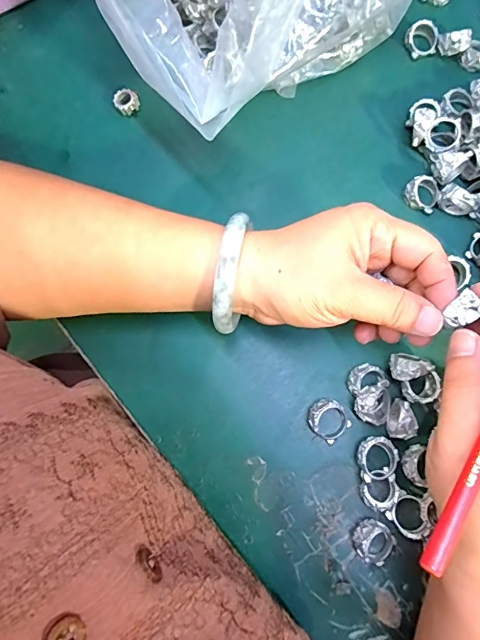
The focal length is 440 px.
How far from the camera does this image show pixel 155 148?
326 millimetres

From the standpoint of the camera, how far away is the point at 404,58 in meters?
0.326

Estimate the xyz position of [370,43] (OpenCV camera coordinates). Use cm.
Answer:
(9.9, -20.9, 31.5)

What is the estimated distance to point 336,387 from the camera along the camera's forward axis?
286 mm

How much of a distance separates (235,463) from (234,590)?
89 mm

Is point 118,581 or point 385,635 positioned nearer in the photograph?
point 118,581

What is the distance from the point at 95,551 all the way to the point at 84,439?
4.2 cm

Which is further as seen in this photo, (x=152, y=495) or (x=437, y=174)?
(x=437, y=174)

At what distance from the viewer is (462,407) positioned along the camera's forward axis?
19.3 centimetres

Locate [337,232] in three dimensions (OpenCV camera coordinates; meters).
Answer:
(0.049, -0.044, 0.213)

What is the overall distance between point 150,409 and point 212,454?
49 mm

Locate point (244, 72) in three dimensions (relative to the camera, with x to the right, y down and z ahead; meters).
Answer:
(0.003, -0.136, 0.235)

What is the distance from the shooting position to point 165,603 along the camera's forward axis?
173 mm

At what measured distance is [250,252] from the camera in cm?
22.1

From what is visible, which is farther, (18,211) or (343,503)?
(343,503)

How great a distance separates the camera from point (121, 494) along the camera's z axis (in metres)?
0.184

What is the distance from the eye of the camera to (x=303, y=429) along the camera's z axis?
28.3 centimetres

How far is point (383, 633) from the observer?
0.260 m

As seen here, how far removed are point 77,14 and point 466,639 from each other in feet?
1.516

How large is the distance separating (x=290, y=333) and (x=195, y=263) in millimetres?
93

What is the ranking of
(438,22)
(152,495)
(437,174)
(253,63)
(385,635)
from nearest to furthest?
(152,495) → (253,63) → (385,635) → (437,174) → (438,22)

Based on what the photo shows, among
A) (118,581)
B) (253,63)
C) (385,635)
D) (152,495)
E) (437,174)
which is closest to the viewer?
(118,581)

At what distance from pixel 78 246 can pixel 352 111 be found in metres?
0.225
